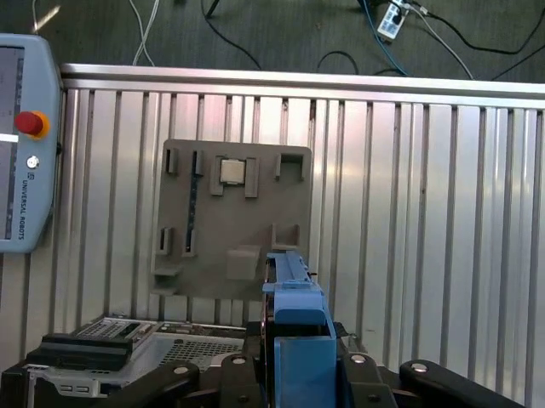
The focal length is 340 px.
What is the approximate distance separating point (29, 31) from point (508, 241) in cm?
176.7

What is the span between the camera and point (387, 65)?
1.319m

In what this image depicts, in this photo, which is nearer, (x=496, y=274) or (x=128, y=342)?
(x=128, y=342)

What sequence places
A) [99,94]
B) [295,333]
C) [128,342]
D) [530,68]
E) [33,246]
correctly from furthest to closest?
[530,68], [99,94], [33,246], [128,342], [295,333]

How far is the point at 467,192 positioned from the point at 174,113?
0.433 meters

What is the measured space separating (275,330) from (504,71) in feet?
5.316

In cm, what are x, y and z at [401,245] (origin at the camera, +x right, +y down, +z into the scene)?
(18.4, 5.3, 47.4)

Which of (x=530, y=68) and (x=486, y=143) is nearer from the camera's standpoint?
(x=486, y=143)

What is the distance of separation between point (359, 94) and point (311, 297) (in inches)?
16.33

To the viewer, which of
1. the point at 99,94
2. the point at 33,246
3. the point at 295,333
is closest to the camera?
the point at 295,333

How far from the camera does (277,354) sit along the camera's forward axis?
4.57 inches

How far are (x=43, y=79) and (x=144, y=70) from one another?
0.432ft

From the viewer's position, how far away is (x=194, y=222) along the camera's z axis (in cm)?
46.6

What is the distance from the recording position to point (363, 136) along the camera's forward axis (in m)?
0.478

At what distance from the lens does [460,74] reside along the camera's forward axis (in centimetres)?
132.1

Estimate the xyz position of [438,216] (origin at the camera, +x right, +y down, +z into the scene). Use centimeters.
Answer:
(23.8, 1.2, 47.4)

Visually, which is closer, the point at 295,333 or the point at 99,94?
the point at 295,333

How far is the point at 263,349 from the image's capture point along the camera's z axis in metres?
0.127

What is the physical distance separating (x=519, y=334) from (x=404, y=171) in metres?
0.281

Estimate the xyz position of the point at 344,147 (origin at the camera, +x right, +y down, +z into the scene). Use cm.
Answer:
(10.5, -8.5, 47.8)

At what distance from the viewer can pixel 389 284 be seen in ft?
1.554

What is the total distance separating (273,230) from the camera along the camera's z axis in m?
0.456

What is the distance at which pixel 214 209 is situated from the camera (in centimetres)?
46.9
